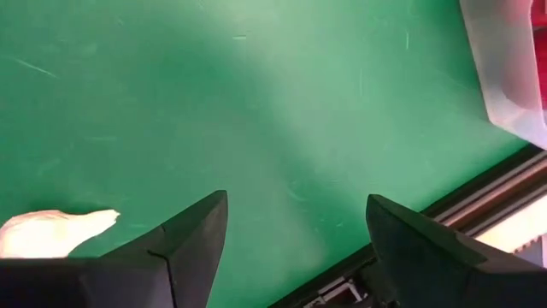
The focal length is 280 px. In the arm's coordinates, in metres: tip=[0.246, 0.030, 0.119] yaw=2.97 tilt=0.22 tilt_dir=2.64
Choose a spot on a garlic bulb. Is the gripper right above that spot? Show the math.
Garlic bulb: pixel (44, 233)
Spot straight below the gripper: (254, 113)
Gap right in the picture ≈ -0.152 m
Gap up in the picture ≈ -0.066 m
Picture right, in the arm's axes = (cos(yaw), sin(yaw)) = (cos(2.97), sin(2.97)) = (-0.985, 0.171)
Picture up, in the arm's axes = (-sin(yaw), cos(yaw)) = (-0.171, -0.985)
Move = gap right × picture right + gap up × picture up = -0.152 × (-0.985, 0.171) + (-0.066) × (-0.171, -0.985) = (0.161, 0.039) m
Goal = tip + move = (0.246, 0.030) + (0.161, 0.039) = (0.407, 0.069) m
Length of the move = √(0.161² + 0.039²) = 0.166 m
Lined up (within 0.02 m)? 0.166 ≥ 0.02, so no
